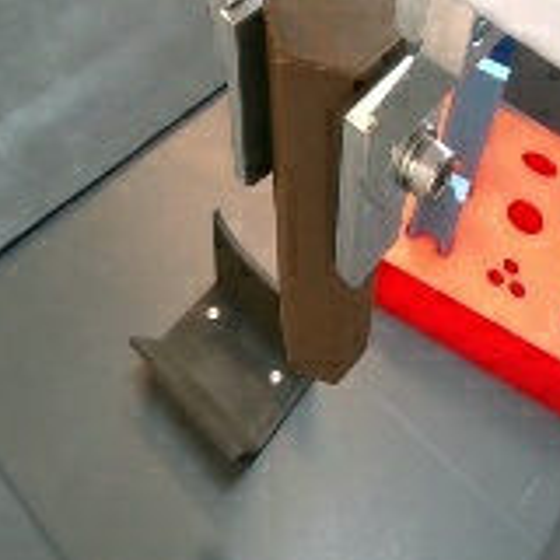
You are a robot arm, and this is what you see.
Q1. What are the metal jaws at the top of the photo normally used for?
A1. Gripping and holding objects

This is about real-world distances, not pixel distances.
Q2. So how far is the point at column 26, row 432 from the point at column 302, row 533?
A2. 23.3 cm.

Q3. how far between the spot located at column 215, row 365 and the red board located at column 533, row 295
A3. 28.4 cm.

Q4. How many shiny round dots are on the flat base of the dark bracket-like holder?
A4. There are two shiny dots on it.

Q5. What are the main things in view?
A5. A brown peg-like block, metal gripper jaws, a dark curved holder, a red board with holes and a grey surface

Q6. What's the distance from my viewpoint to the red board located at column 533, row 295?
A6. 47.7 cm.

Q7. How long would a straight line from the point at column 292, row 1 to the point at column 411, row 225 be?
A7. 38.8 cm.

